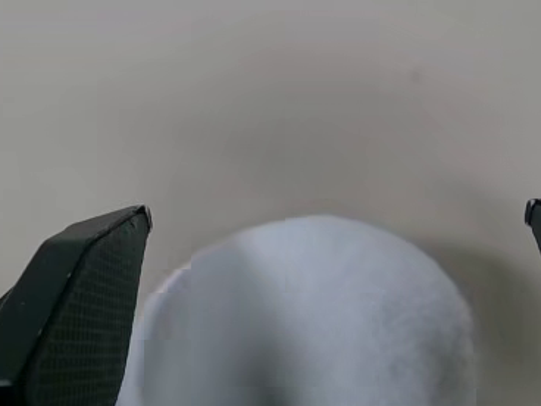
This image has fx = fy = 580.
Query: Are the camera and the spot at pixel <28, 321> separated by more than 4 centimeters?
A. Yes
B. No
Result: A
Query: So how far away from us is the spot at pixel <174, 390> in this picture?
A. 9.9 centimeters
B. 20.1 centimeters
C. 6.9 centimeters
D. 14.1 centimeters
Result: A
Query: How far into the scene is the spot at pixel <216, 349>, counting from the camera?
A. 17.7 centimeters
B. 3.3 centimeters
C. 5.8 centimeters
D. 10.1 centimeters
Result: D
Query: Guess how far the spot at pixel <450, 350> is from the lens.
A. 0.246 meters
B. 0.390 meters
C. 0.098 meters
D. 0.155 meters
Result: C
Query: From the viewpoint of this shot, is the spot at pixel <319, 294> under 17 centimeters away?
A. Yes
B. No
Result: A
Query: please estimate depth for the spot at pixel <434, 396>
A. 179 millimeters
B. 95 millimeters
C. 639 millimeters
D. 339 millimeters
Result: B
